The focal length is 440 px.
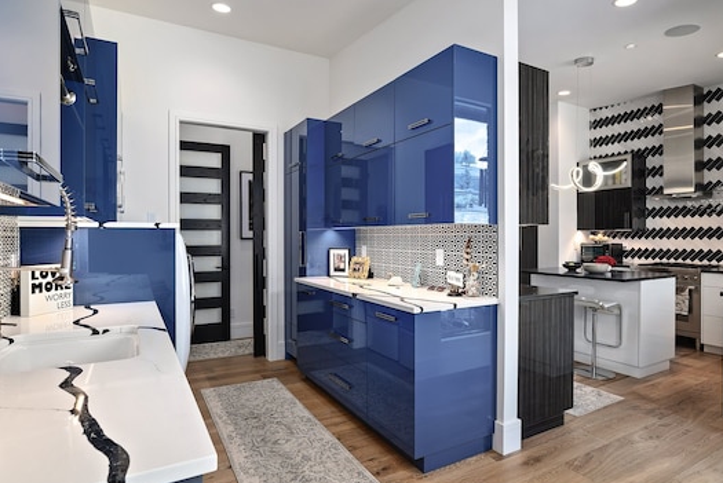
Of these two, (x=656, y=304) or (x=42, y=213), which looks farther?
(x=656, y=304)

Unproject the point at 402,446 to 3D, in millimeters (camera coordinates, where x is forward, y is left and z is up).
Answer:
(2410, -230, -1131)

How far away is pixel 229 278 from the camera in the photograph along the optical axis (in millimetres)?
5372

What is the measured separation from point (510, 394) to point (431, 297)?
723 mm

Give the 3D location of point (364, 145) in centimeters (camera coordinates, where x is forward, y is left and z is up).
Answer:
(331, -2, 72)

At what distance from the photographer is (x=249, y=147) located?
549 centimetres

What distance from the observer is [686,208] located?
212 inches

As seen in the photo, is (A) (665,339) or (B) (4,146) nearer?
(B) (4,146)

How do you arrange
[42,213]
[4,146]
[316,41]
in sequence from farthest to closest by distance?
[316,41], [42,213], [4,146]

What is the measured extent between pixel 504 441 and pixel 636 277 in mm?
2179

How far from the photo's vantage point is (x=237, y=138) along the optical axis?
540cm

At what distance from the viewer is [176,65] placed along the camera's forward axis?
4.05m

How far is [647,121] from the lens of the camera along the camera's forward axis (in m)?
5.70

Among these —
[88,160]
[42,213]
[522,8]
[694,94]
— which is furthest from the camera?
[694,94]

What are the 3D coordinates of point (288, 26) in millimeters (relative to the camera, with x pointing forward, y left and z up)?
(4002, 650, 1924)

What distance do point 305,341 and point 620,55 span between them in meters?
4.19

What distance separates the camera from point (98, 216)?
249 cm

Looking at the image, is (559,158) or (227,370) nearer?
(227,370)

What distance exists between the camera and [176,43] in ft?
13.3

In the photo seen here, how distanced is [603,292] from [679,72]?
280cm

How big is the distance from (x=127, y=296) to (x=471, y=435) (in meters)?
2.30

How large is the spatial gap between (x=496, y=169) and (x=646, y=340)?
8.06ft

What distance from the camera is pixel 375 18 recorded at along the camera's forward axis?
3.77 metres
